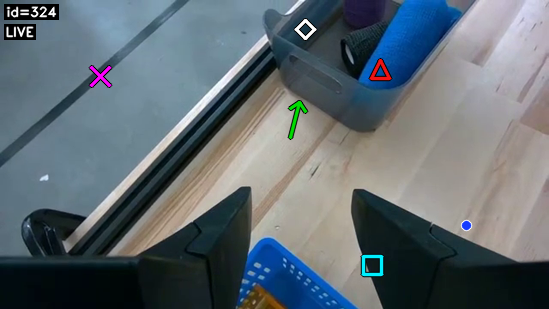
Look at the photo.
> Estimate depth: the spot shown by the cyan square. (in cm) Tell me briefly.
8.9 centimeters or so.
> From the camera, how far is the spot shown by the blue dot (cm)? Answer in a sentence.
The camera is 23.4 centimeters from the spot shown by the blue dot.
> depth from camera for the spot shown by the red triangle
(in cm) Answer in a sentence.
It's 24.1 centimeters away.
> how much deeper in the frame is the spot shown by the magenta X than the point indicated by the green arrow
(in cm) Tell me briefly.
123.6 centimeters, approximately.
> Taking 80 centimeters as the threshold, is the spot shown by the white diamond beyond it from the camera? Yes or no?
no
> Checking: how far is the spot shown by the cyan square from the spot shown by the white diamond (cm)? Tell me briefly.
Just about 29.5 centimeters.
